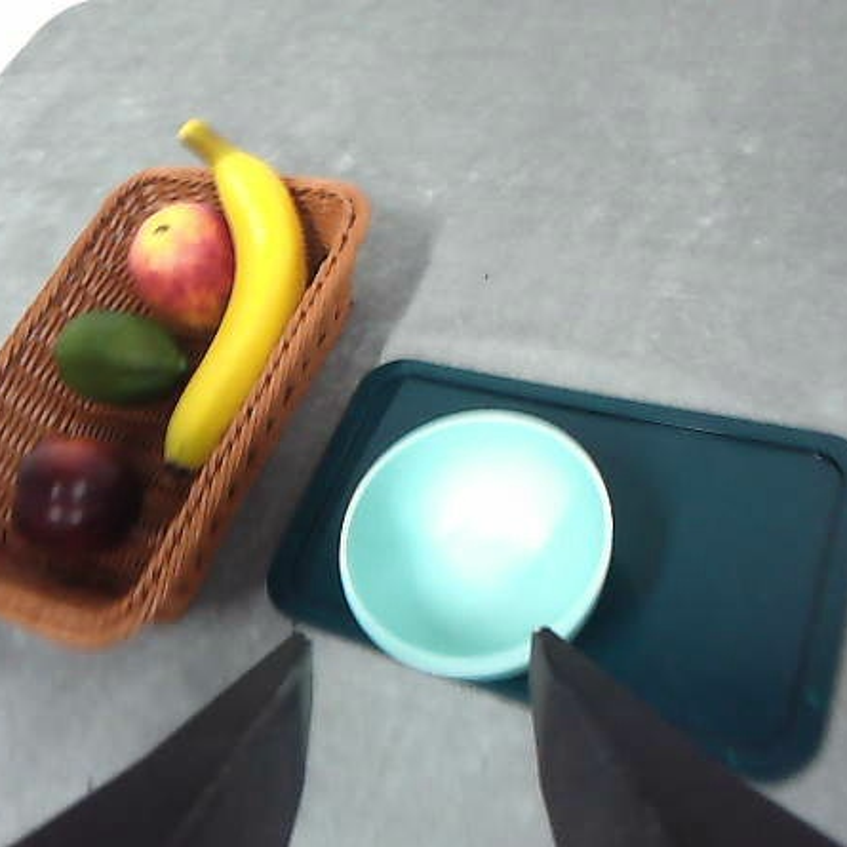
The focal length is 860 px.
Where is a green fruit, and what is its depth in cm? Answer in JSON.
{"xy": [117, 356], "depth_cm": 48.6}
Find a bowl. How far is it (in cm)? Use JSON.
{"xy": [474, 543], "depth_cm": 42.3}
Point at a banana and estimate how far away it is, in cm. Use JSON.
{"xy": [259, 210], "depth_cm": 48.7}
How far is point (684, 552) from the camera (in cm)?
39.6
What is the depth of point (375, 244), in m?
0.558
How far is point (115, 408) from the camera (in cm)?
53.3
